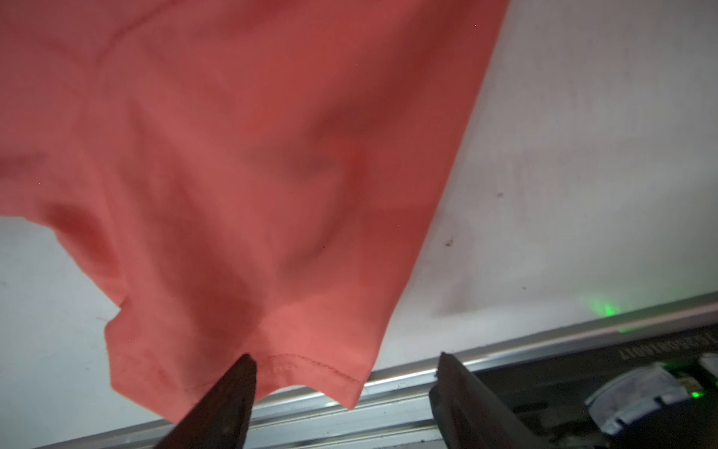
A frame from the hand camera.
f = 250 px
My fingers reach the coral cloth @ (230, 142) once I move 3.6 centimetres to the left, 7.2 centimetres up and 2.3 centimetres forward.
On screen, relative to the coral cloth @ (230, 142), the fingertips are lower.
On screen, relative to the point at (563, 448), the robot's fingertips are higher.
